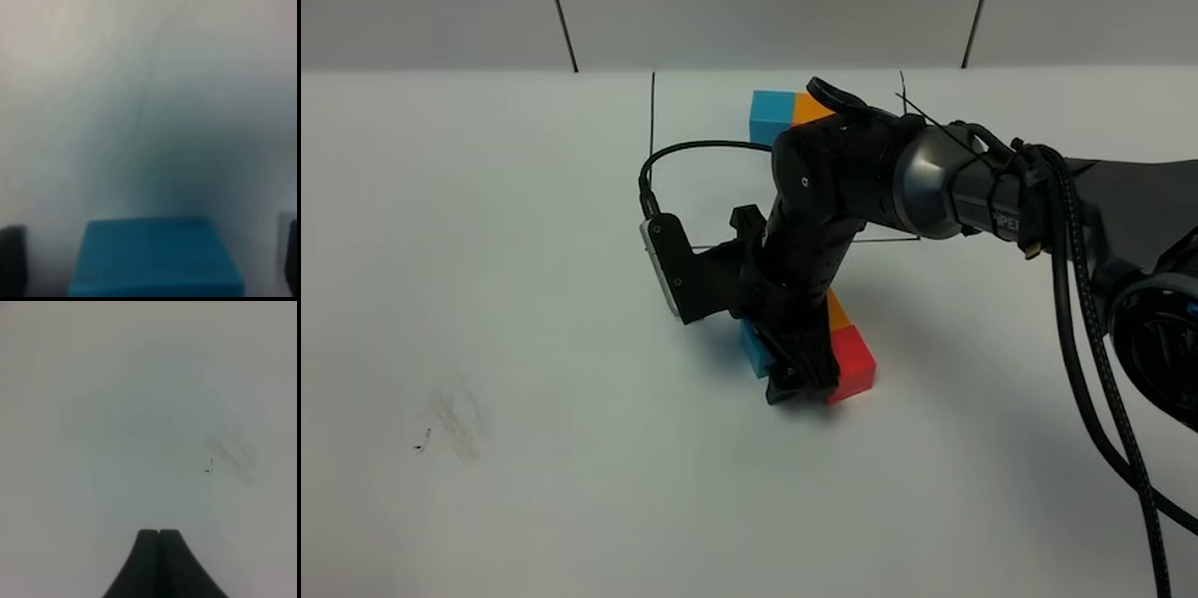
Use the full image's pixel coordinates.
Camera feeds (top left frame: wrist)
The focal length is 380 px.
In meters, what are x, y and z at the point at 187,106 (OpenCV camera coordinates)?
(0.012, -0.013, 0.114)

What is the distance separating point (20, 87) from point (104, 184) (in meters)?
0.038

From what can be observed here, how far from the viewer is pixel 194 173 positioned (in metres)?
0.119

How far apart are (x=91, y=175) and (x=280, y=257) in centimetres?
6.9

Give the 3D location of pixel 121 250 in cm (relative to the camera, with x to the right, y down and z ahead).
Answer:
(-0.8, 2.9, 10.5)

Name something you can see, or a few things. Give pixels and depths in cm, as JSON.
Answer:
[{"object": "blue block", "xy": [153, 257], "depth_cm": 10.3}]

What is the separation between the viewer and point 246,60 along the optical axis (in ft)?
0.373

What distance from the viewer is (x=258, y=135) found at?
0.389ft

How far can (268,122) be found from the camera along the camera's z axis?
118mm

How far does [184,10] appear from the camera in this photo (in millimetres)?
109

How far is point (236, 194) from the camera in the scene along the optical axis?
4.79 inches

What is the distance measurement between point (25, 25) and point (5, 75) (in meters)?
0.015

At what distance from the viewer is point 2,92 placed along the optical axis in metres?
0.108

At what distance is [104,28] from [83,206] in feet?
0.175

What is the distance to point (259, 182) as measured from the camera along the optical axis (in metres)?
0.122
